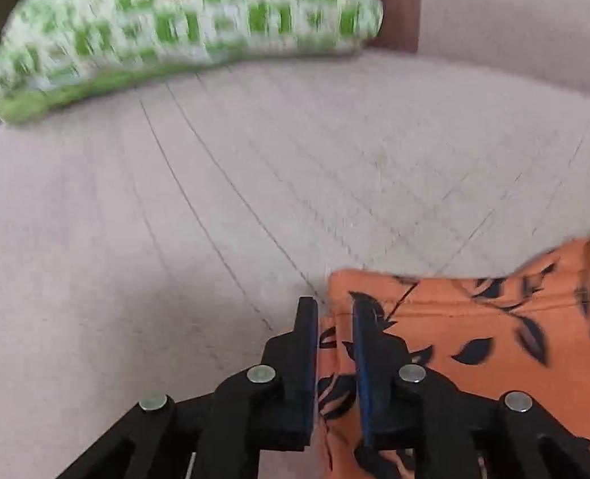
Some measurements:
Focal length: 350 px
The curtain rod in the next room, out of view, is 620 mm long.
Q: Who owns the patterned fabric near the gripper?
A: Can't tell from the photo.
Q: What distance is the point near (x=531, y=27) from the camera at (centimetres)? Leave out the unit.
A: 36.9
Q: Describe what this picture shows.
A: A black gripper is at a piece of orange fabric with a dark leaf print, on a pale surface with stitched lines, with a green-and-white pillow behind.
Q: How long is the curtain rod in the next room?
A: The curtain rod is 620 mm long.
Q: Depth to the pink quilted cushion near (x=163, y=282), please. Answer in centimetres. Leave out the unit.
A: 21.6
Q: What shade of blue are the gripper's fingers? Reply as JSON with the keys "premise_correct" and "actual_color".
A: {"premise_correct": false, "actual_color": "black"}
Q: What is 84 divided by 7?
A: It's 12.
